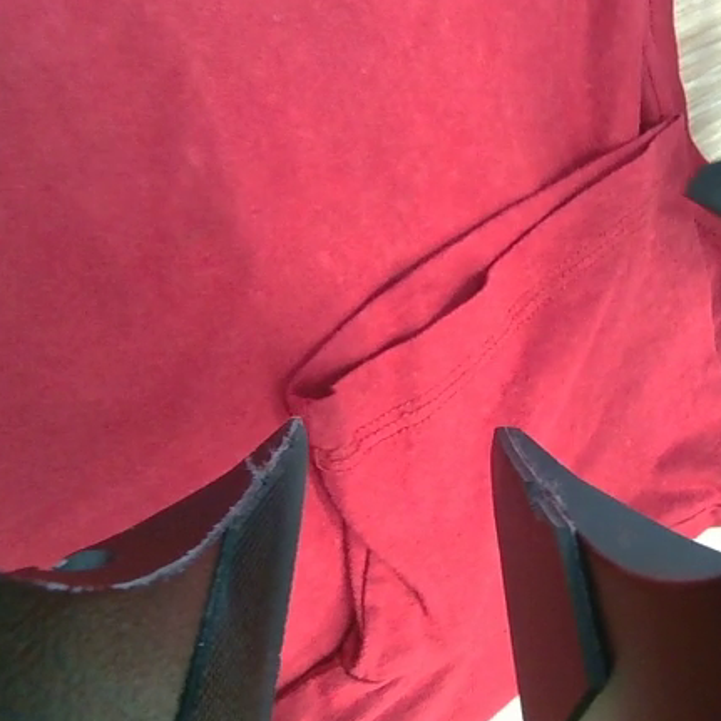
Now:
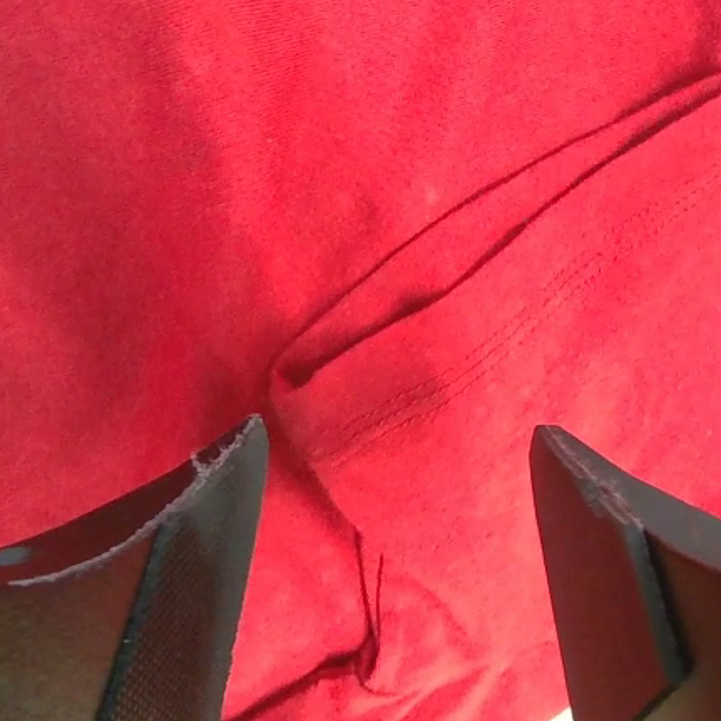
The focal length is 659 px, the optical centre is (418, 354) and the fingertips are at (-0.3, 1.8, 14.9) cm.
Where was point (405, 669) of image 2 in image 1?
[386, 659]
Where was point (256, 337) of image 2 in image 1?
[263, 365]
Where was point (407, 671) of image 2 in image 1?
[388, 660]
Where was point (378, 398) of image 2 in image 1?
[375, 412]
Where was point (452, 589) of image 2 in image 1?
[428, 583]
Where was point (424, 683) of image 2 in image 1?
[402, 671]
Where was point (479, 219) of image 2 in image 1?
[441, 270]
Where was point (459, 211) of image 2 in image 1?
[424, 264]
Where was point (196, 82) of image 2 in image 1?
[195, 173]
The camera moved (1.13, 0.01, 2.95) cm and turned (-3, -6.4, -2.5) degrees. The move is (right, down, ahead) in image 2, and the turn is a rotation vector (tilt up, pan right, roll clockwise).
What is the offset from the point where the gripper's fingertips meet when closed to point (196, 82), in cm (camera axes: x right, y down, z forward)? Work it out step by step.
Same point in image 1: (195, 173)
Lens distortion: small
Without the rotation = (195, 173) rotated by (3, 6.4, 2.5) degrees = (280, 134)
Parallax in x = 280 - 196 = 84 px
Pixels from centre = 280 - 418 = -138 px
Depth = (focal length × move right - pixels from centre × move ahead) / parallax = (659 × 1.13 - (-138) × 2.95) / 84 = (744.67 - (-407.1)) / 84 = 1151.77 / 84 = 13.7 cm
Right of the camera = (x - centre x) × depth / focal length = (196 - 418) × 13.7 / 659 = -4.6 cm
Down from the camera = (y - centre y) × depth / focal length = (82 - 354) × 13.7 / 659 = -5.7 cm
From the fingertips = (right, down, depth) - fingertips = (-4.6, -5.7, 13.7) - (-0.3, 1.8, 14.9) = (-4.3, -7.5, -1.2) cm
Between the fingers? no
